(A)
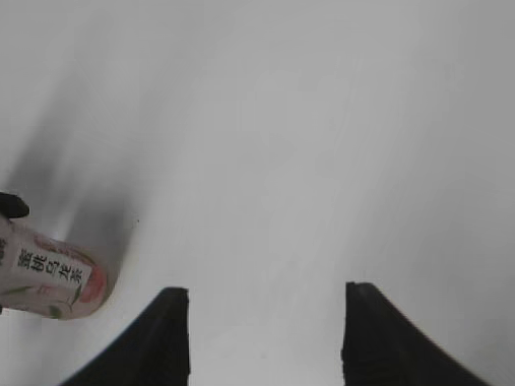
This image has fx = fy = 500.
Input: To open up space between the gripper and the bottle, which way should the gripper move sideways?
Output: right
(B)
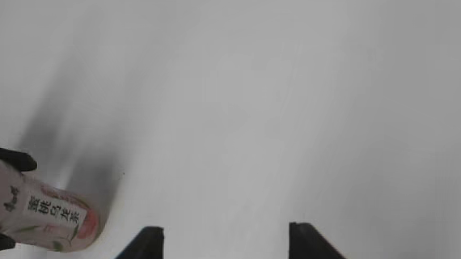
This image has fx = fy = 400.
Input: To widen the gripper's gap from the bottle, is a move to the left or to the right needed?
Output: right
